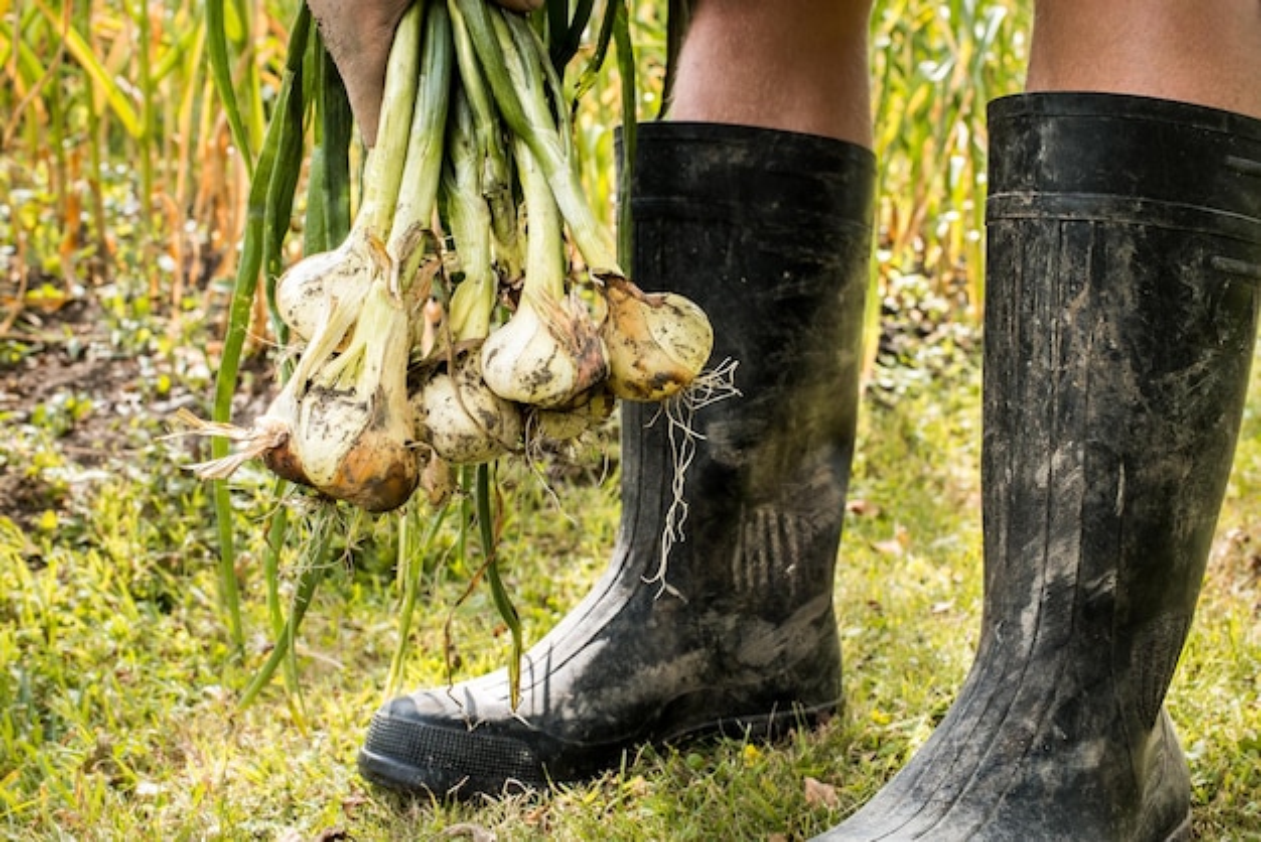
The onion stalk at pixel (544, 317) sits 0.98 m from the camera.
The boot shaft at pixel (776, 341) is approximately 0.14 m in width.
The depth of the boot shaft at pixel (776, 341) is 1.24 m.
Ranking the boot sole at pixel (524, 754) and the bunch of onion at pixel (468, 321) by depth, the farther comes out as the boot sole.
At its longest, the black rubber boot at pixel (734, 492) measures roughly 0.39 m.
